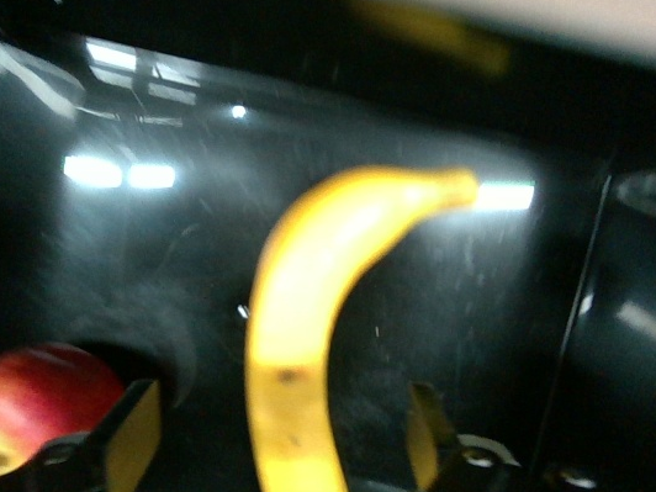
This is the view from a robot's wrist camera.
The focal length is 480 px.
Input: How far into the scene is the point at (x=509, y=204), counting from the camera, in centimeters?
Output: approximately 22.3 cm
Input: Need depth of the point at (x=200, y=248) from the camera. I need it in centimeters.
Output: approximately 22.3 cm
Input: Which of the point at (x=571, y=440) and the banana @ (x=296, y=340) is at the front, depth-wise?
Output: the banana @ (x=296, y=340)
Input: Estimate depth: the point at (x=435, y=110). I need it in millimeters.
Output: approximately 211 mm
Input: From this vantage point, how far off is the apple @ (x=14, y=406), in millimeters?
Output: approximately 165 mm
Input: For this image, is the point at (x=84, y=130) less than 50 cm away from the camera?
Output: yes
